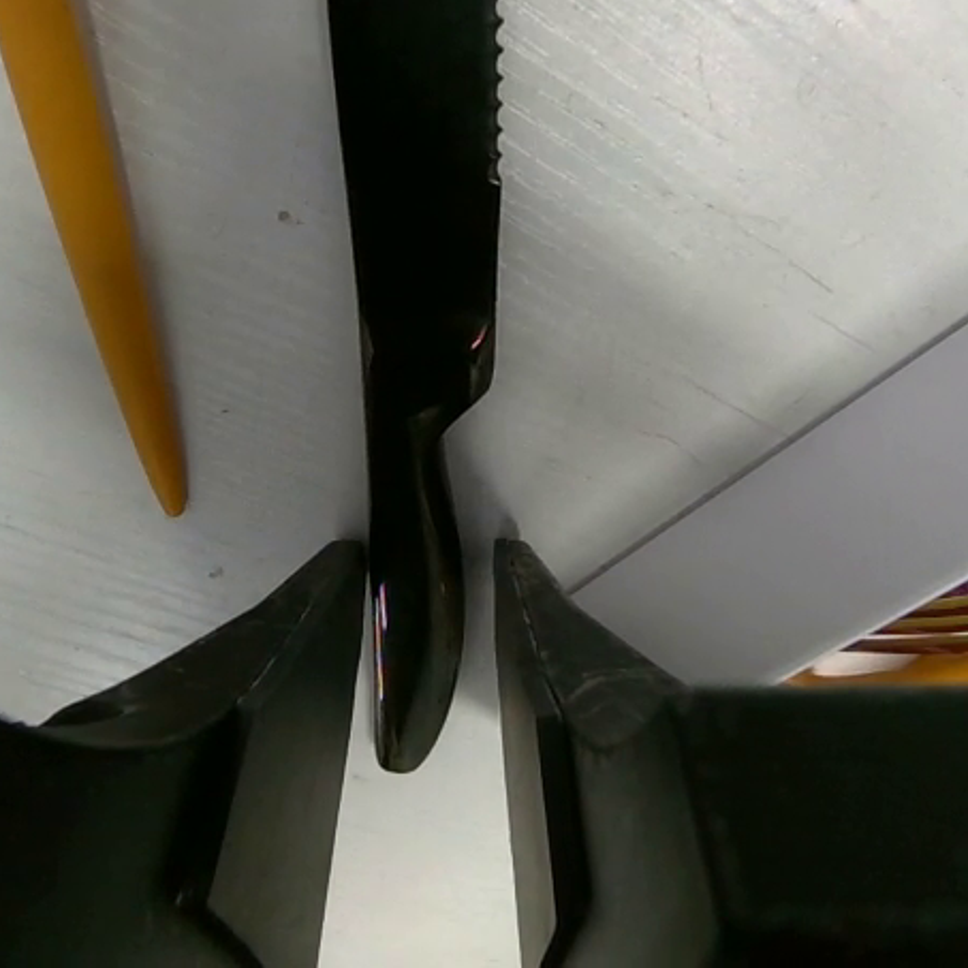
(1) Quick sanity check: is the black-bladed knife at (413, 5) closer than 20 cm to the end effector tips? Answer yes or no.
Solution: yes
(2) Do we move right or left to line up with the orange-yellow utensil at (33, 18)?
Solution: left
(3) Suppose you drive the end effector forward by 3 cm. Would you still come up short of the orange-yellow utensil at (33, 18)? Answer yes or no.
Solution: no
